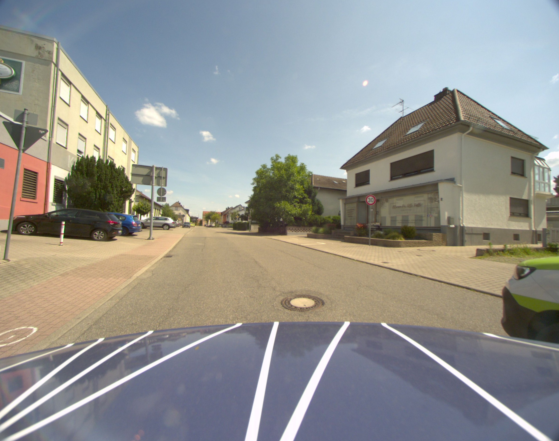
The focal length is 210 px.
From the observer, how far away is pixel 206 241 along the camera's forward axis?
15.3m

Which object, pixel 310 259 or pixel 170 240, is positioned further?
pixel 170 240

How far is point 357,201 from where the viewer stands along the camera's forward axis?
19.6 metres

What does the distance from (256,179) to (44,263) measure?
72.0 ft

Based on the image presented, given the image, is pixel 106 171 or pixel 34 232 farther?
pixel 106 171

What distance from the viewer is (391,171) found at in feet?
56.7

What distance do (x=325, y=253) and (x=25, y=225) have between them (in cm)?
1345

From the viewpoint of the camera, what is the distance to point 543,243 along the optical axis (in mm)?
10087

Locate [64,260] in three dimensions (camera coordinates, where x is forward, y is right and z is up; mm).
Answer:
(6649, -6902, -1282)

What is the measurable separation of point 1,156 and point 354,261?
16.2m

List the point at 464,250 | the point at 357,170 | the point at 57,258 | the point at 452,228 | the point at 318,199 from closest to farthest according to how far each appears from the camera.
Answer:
the point at 57,258 < the point at 464,250 < the point at 452,228 < the point at 357,170 < the point at 318,199

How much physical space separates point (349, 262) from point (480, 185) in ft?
40.0

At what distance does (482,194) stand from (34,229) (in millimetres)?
24563

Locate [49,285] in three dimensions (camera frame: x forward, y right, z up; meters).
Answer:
(4.60, -5.12, -1.44)

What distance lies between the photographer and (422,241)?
12.2 metres

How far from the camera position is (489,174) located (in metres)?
14.0

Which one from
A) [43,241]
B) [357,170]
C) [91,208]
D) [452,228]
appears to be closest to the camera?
[43,241]

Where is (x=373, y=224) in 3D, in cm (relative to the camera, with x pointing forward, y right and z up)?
(1888, 845, -31)

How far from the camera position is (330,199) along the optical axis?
29.2 m

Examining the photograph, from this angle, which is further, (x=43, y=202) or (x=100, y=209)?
(x=100, y=209)

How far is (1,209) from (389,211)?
2257 centimetres

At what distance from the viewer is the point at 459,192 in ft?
42.1

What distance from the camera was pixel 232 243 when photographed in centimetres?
1434
